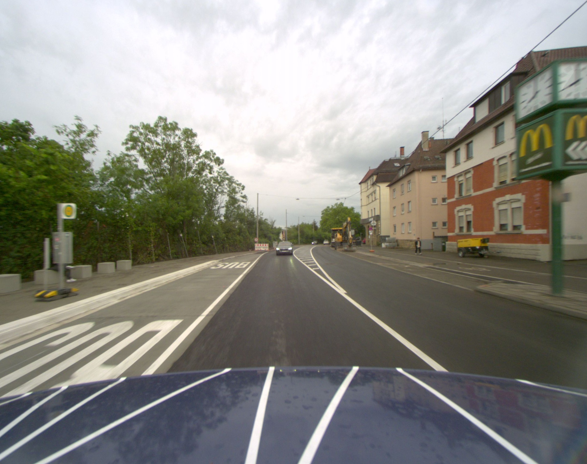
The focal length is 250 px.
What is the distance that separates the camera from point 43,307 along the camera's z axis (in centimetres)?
543

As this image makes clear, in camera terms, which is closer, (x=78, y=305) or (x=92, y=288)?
(x=78, y=305)

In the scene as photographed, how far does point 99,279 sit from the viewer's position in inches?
384

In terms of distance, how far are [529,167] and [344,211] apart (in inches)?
2930

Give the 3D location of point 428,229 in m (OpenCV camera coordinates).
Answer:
(16.36, -0.26, 32.25)

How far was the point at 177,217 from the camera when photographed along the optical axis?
2053 centimetres

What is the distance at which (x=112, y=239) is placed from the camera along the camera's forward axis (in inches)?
527

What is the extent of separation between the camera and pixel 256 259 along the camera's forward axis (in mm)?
22182

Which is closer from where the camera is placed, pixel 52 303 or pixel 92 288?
pixel 52 303

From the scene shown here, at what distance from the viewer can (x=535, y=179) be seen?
646cm

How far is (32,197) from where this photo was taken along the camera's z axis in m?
9.14

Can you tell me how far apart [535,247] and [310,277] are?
14.4m

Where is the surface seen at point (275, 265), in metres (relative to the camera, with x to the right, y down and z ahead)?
(-1.28, 2.25, 16.22)

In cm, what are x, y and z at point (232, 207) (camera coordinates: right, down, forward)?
(-1019, -405, 4011)

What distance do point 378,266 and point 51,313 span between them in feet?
46.0

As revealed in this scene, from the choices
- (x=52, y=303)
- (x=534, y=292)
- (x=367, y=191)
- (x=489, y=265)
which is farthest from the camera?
(x=367, y=191)

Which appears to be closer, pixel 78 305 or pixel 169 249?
pixel 78 305

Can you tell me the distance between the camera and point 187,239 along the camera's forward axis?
23.7m

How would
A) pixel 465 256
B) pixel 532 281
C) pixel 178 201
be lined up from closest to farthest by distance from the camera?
pixel 532 281
pixel 465 256
pixel 178 201

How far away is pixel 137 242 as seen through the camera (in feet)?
51.5

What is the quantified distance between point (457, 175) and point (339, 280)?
66.9 ft

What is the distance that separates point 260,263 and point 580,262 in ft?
58.9

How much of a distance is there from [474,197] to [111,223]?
26.4 metres
